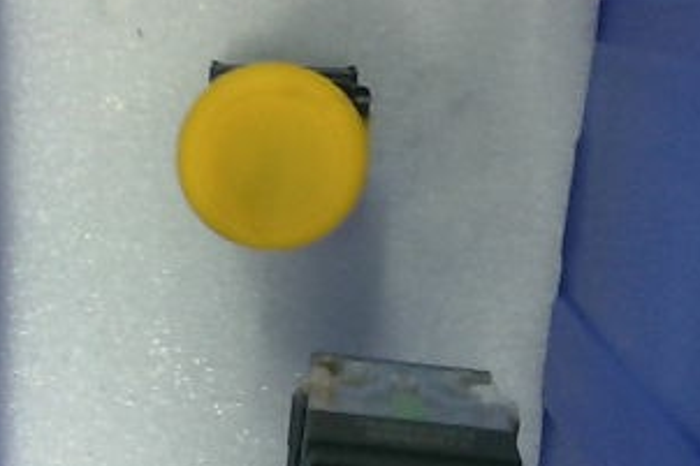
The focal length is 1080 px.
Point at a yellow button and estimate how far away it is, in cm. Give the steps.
Position in the image: (272, 147)
Edges: (179, 156), (367, 156)
Span in the image = 367 − 179 = 188 px
Real span ≈ 3.7 cm
Distance from the camera = focal length × real span ÷ span in the image = 1080 × 3.7 ÷ 188 = 21.3 cm
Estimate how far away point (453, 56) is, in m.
0.300
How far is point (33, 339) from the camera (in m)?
0.317
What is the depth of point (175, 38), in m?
0.297
